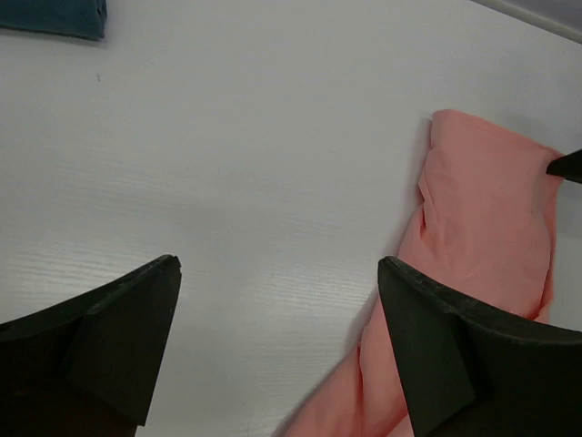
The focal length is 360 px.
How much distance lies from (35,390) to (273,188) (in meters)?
0.25

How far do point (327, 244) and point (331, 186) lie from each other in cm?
5.6

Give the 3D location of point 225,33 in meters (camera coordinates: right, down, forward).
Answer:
(-0.065, -0.180, 0.333)

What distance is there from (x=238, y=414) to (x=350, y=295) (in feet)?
0.42

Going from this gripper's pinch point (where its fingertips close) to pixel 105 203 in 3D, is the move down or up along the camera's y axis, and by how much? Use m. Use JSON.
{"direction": "up", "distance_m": 0.031}

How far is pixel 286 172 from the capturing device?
32.0cm

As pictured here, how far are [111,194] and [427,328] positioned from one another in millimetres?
250

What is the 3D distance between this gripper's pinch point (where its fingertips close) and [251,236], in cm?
14.9

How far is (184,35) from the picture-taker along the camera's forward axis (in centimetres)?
32.0

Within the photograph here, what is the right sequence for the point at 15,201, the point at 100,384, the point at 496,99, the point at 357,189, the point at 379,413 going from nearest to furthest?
the point at 100,384 < the point at 15,201 < the point at 379,413 < the point at 357,189 < the point at 496,99

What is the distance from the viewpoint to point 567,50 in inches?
20.02

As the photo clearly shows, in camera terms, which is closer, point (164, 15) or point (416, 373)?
point (416, 373)

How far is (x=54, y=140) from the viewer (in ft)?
0.87

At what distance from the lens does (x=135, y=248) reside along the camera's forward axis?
0.868ft

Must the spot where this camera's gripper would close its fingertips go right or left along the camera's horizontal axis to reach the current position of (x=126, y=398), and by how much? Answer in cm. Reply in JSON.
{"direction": "left", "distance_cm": 4.3}

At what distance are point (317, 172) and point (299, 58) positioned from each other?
0.397 ft

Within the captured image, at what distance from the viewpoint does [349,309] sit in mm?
307

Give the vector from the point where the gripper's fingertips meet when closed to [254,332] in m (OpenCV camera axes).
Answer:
(-0.025, 0.069, 0.128)

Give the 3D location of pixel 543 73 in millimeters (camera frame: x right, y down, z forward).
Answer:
(339, -204, 478)

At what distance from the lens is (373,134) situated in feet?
1.18

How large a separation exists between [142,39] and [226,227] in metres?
0.18

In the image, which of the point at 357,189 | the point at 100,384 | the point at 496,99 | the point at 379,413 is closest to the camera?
the point at 100,384

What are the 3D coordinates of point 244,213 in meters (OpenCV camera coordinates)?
(-0.041, -0.008, 0.298)

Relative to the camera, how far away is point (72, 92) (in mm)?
277

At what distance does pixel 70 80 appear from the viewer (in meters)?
0.28

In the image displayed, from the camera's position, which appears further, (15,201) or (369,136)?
(369,136)

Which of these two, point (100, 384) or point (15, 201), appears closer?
point (100, 384)
